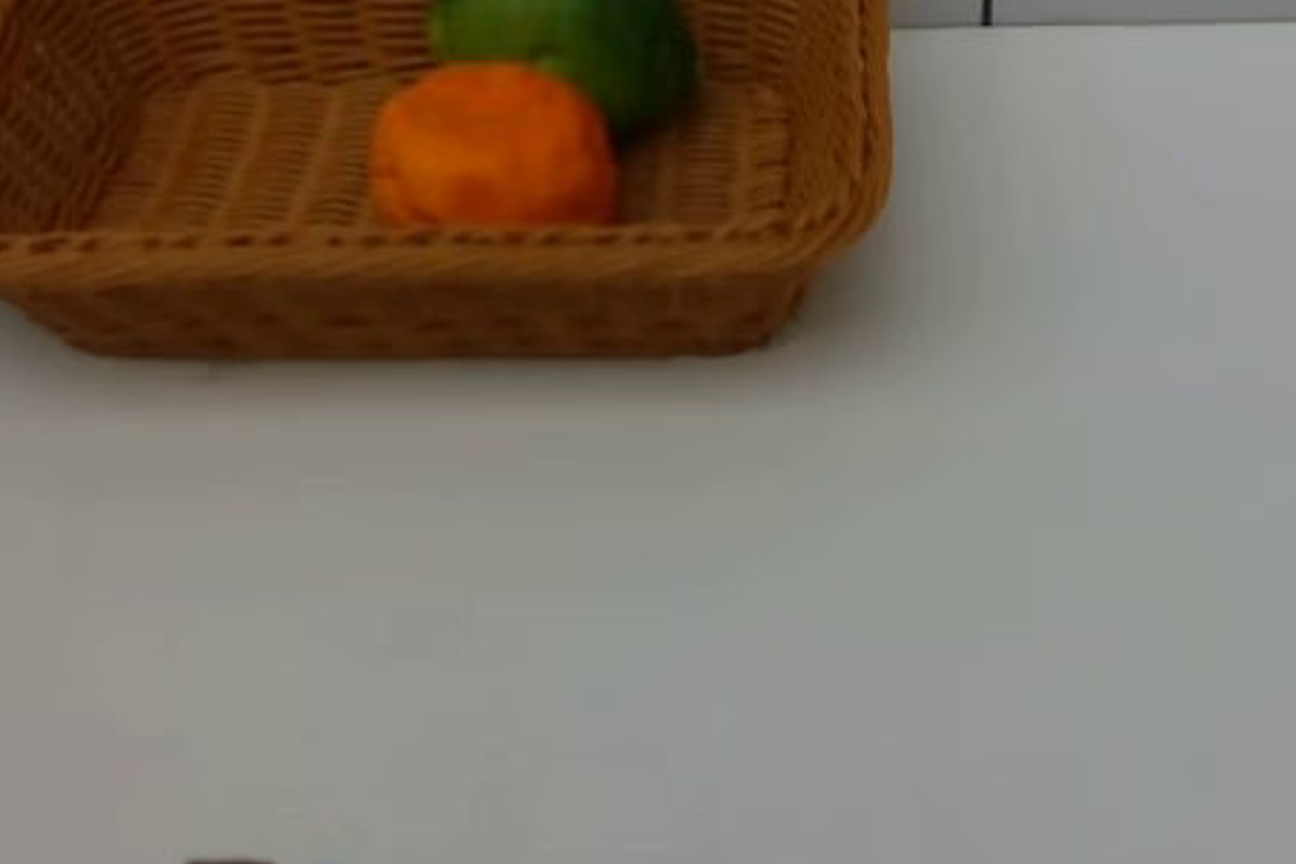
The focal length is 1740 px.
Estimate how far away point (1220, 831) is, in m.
0.442
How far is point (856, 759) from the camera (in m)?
0.457
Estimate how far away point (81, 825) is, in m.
0.442
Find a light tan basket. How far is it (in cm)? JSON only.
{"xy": [421, 298], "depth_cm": 52.3}
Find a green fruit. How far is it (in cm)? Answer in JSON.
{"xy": [573, 27], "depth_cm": 58.2}
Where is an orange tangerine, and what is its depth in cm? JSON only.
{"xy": [496, 141], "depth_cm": 54.9}
